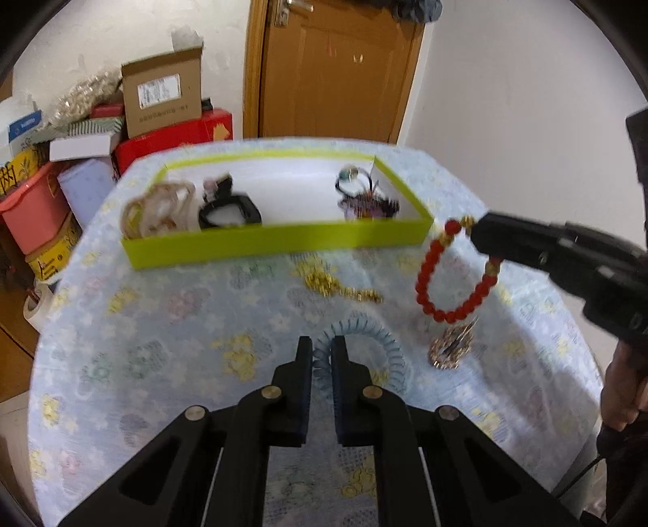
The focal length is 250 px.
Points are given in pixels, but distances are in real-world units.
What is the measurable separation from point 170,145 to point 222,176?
1.857 feet

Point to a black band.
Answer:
(229, 213)

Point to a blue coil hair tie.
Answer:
(391, 357)

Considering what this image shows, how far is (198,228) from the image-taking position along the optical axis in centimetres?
21.3

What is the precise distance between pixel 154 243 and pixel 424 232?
9.30 inches

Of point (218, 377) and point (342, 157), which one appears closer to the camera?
point (218, 377)

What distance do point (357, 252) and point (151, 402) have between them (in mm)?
197

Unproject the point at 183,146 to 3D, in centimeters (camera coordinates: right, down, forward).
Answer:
(-43.0, -41.4, 61.4)

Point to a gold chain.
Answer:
(331, 283)

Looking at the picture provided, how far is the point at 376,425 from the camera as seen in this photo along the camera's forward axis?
0.068 metres

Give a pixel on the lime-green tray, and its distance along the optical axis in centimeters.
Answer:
(276, 238), 18.8 centimeters

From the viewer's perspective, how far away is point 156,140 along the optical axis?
21.24 inches

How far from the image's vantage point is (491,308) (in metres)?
0.193

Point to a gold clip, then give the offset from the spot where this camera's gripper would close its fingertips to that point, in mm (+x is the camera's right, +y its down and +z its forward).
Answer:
(451, 348), offset (94, 16, 25)

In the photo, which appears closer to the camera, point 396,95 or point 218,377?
point 218,377

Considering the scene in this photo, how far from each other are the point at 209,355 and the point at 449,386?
16.0 centimetres

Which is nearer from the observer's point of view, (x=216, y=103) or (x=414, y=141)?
(x=216, y=103)

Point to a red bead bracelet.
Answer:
(427,273)

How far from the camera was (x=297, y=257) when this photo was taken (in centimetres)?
20.4

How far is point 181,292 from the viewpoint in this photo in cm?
16.6

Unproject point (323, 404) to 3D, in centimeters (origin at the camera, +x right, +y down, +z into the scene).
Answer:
(0.2, 7.2, 13.0)

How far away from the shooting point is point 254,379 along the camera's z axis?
0.441 ft

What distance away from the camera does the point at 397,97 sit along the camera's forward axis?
104.9 centimetres
